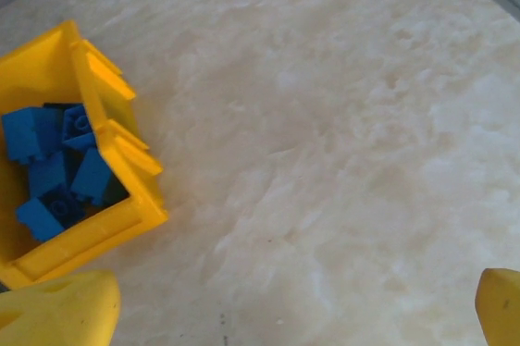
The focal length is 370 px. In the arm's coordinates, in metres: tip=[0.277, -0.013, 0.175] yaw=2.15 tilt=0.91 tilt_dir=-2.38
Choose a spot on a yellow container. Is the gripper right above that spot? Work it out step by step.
Yellow container: at (60, 67)
Where the gripper would land: (354, 306)
Gap right in the image ~ -0.238 m
Gap up in the image ~ 0.193 m
Image right, in the arm's axes = (cos(yaw), sin(yaw)) = (cos(2.15), sin(2.15)) = (-0.547, 0.837)
Image up, in the arm's axes = (-sin(yaw), cos(yaw)) = (-0.837, -0.547)
Move = gap right * image right + gap up * image up = -0.238 * (-0.547, 0.837) + 0.193 * (-0.837, -0.547) = (-0.031, -0.305) m
New position = tip + move = (0.277, -0.013) + (-0.031, -0.305) = (0.246, -0.318) m
Distance to move = sqrt((-0.031)**2 + (-0.305)**2) = 0.307 m
Lined up (within 0.02 m)? 0.307 >= 0.02, so no
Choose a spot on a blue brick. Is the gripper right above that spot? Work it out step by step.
Blue brick: at (31, 128)
Where the gripper would land: (354, 306)
Gap right in the image ~ -0.241 m
Gap up in the image ~ 0.131 m
Image right, in the arm's axes = (cos(yaw), sin(yaw)) = (cos(2.15), sin(2.15)) = (-0.547, 0.837)
Image up, in the arm's axes = (-sin(yaw), cos(yaw)) = (-0.837, -0.547)
Move = gap right * image right + gap up * image up = -0.241 * (-0.547, 0.837) + 0.131 * (-0.837, -0.547) = (0.022, -0.273) m
New position = tip + move = (0.277, -0.013) + (0.022, -0.273) = (0.299, -0.286) m
Distance to move = sqrt(0.022**2 + (-0.273)**2) = 0.274 m
Lined up (within 0.02 m)? 0.274 >= 0.02, so no
